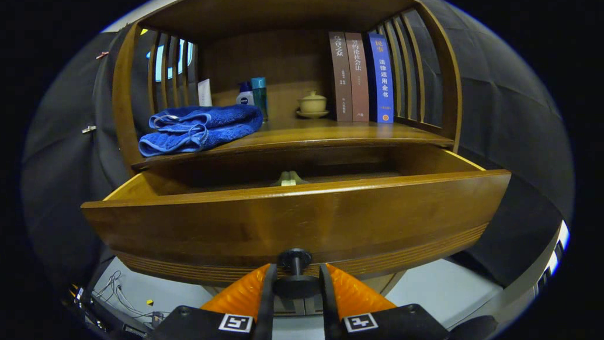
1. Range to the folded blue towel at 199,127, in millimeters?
224 mm
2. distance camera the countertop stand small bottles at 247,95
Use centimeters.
46.4 cm
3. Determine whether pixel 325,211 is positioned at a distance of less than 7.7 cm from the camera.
No
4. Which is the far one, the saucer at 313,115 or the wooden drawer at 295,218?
The saucer
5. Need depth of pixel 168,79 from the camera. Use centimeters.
30.6 cm
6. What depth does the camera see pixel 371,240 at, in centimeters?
13.7 cm
